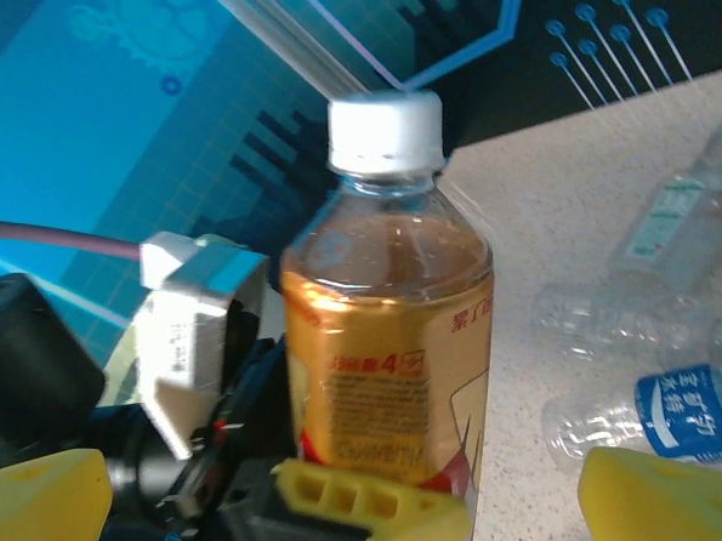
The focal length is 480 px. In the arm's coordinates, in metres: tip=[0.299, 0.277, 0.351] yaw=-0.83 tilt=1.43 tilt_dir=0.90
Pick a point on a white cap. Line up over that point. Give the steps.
White cap: at (386, 132)
Going straight down, the gripper lands: below the picture
Error right in the picture ≈ 0.036 m
Error up in the picture ≈ 0.081 m
Picture right, in the arm's axes = (cos(yaw), sin(yaw)) = (cos(-0.83), sin(-0.83)) = (0.675, -0.738)
Picture up, in the arm's axes = (-sin(yaw), cos(yaw)) = (0.738, 0.675)
Move = error right × picture right + error up × picture up = 0.036 × (0.675, -0.738) + 0.081 × (0.738, 0.675) = (0.084, 0.028) m
Target = tip + move = (0.299, 0.277) + (0.084, 0.028) = (0.383, 0.305) m
Length of the move = √(0.084² + 0.028²) = 0.089 m
Lined up already (within 0.02 m)? 0.089 ≥ 0.02, so no
